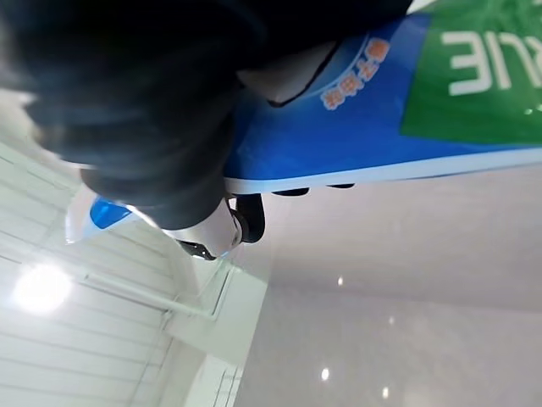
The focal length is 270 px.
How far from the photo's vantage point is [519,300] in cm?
97.4

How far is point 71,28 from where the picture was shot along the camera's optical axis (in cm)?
4.7

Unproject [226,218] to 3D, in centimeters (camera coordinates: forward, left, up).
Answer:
(11.4, 1.3, -0.1)

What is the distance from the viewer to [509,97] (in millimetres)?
71

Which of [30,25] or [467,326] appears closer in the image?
[30,25]

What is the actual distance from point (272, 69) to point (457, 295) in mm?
1336

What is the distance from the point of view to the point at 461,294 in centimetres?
107.2

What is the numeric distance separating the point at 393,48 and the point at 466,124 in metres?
0.030

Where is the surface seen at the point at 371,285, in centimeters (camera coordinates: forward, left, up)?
(128.8, -54.6, -33.2)

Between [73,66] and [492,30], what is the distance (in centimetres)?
10.3

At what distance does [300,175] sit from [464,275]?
1124 mm

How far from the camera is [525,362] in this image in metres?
0.970

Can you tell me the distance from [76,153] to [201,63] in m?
0.039

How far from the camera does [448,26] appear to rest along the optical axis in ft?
0.243

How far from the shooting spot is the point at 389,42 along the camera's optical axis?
79 millimetres

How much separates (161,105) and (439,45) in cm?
7.6

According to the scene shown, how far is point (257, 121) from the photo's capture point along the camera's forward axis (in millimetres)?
98

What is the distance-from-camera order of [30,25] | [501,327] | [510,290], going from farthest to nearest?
[501,327] > [510,290] > [30,25]

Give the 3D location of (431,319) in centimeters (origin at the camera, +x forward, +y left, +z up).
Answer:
(122.7, -79.4, -47.1)

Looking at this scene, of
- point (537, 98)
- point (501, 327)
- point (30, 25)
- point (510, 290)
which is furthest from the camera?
point (501, 327)

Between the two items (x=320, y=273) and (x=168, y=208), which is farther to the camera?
(x=320, y=273)

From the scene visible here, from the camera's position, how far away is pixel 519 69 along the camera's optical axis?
7.0cm

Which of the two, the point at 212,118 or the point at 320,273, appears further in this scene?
the point at 320,273
